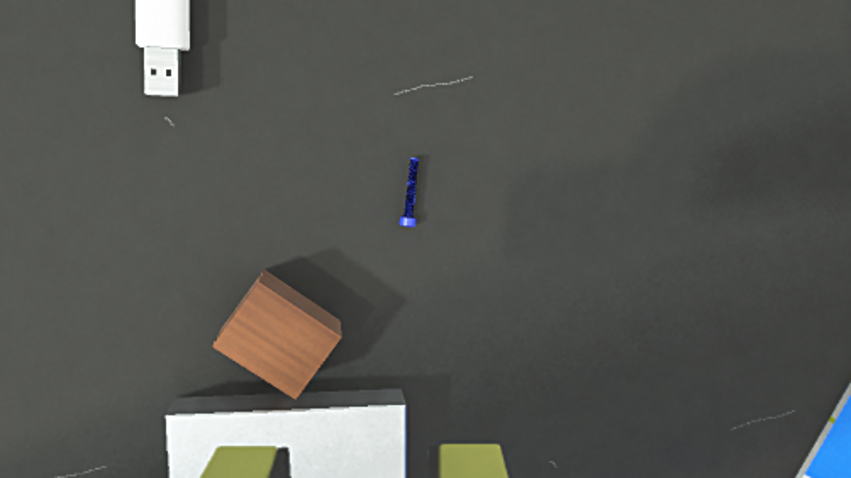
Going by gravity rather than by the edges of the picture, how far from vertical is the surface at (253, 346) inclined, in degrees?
~90°
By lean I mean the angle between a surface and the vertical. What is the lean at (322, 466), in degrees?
~90°
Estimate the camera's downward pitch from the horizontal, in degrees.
~79°
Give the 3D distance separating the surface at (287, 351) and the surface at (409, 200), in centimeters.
~5.4 centimetres
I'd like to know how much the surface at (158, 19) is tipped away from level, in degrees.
~0°
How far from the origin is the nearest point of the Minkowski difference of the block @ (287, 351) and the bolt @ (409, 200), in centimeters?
~3.3 centimetres
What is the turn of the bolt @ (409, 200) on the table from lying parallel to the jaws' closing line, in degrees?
~84°
